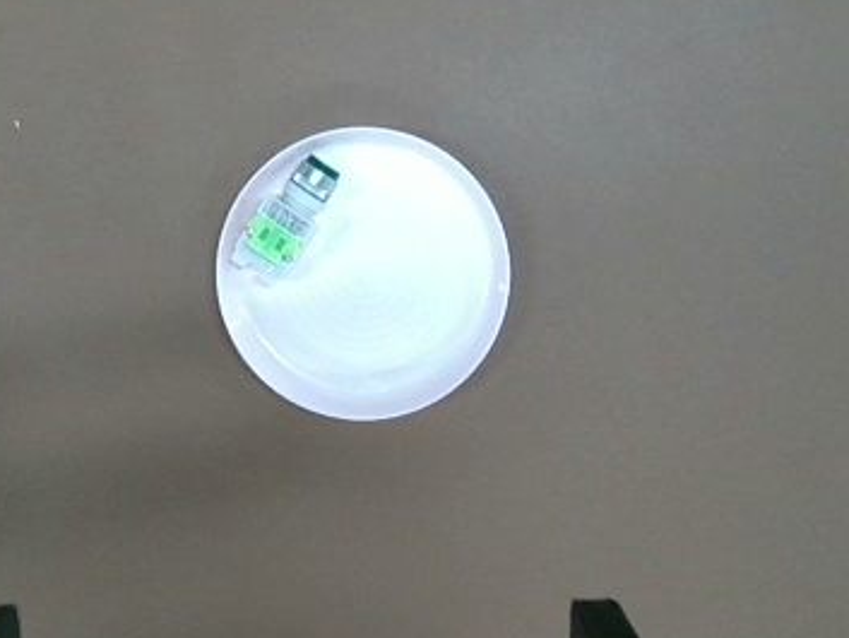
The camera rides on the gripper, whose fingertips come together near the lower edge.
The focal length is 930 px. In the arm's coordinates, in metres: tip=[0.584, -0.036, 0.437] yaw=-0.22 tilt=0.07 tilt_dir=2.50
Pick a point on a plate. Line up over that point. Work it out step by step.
Plate: at (383, 319)
Going straight down, the gripper lands at: (378, 313)
Error right in the picture ≈ 0.003 m
Error up in the picture ≈ -0.003 m
Picture right, in the arm's axes = (cos(yaw), sin(yaw)) = (cos(-0.22), sin(-0.22)) = (0.976, -0.218)
Picture up, in the arm's axes = (-sin(yaw), cos(yaw)) = (0.218, 0.976)
Move = error right × picture right + error up × picture up = 0.003 × (0.976, -0.218) + (-0.003) × (0.218, 0.976) = (0.002, -0.004) m
New position = tip + move = (0.584, -0.036) + (0.002, -0.004) = (0.586, -0.040) m
Distance to move = √(0.002² + (-0.004)²) = 0.004 m
Already lined up (within 0.02 m)? 0.004 < 0.02, so yes
